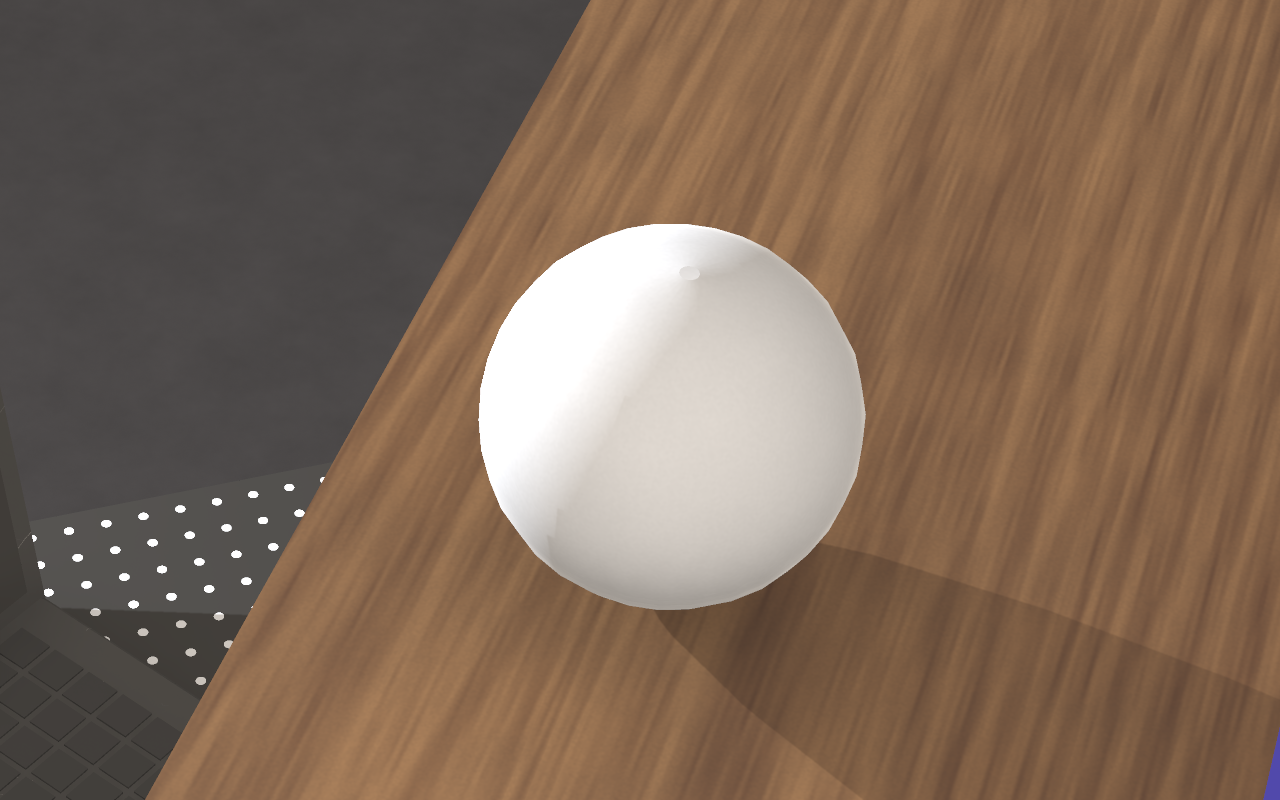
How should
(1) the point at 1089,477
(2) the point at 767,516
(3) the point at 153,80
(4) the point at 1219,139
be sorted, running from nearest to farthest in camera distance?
(2) the point at 767,516 < (1) the point at 1089,477 < (4) the point at 1219,139 < (3) the point at 153,80

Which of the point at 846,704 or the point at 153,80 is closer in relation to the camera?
the point at 846,704

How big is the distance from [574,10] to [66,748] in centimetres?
187.0

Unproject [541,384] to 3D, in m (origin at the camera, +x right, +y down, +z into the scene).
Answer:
(-0.016, -0.003, 0.540)

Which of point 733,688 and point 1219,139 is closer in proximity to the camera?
point 733,688

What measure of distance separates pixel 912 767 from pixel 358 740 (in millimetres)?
94

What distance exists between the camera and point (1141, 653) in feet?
1.901

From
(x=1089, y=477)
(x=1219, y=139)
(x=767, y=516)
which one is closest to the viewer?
(x=767, y=516)

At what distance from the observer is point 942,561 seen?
592 mm

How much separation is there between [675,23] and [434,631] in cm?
18.4

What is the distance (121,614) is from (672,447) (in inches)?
35.34

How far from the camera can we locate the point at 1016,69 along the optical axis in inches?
27.49

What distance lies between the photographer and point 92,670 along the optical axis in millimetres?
1357

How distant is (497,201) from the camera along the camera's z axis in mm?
653

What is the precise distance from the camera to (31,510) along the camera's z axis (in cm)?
258.9

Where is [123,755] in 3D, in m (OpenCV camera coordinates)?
(-0.210, 0.144, 1.324)

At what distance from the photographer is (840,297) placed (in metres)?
0.641

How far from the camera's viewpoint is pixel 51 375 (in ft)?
8.861

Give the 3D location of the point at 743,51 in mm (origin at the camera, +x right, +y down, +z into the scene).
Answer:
(22, -74, 695)

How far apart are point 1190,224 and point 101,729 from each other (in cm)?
76.5

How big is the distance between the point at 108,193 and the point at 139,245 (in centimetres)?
7.5

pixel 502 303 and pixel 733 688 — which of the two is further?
pixel 502 303

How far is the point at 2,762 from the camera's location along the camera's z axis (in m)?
1.317
